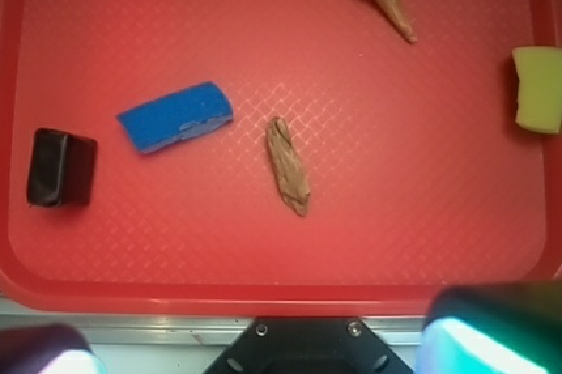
Question: Based on the image, is the blue sponge at pixel (177,115) more than 4.6 cm across?
(a) Yes
(b) No
Answer: b

Question: Left or right: which way does the blue sponge at pixel (177,115) travel to reach the red tray at pixel (264,270) in this shot?
(a) left
(b) right
Answer: b

Question: If the blue sponge at pixel (177,115) were slid to the red tray at pixel (264,270), which way would it move in the image, down or up?
(a) up
(b) down
Answer: b

